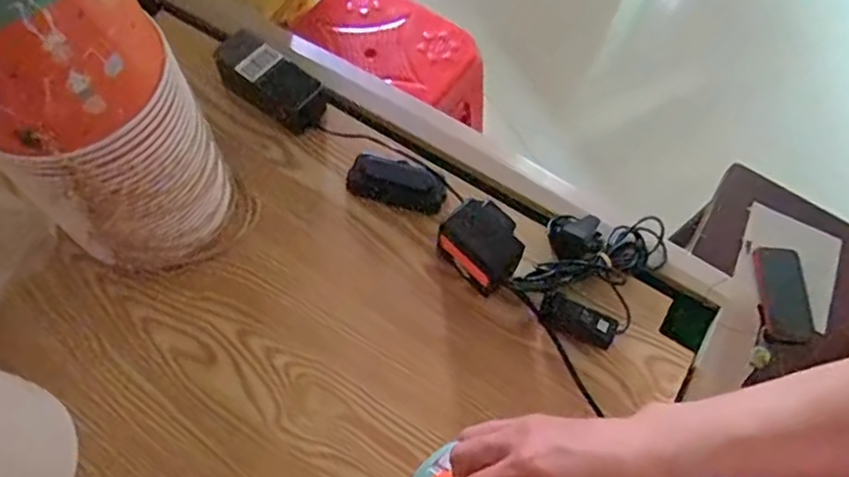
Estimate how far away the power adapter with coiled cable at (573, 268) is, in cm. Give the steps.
Endpoints: (654, 216), (569, 336)
True size ≈ 15.4 cm
Apparent size = √((654 − 569)² + (336 − 216)²) = 147 px
Focal length ≈ 610 px
Depth = focal length × true size / apparent size = 610 × 15.4 / 147 = 63.9 cm
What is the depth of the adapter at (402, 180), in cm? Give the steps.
Endpoints: (349, 169), (446, 197)
True size ≈ 11.3 cm
Apparent size = √((446 − 349)² + (197 − 169)²) = 101 px
Depth = focal length × true size / apparent size = 610 × 11.3 / 101 = 68.2 cm
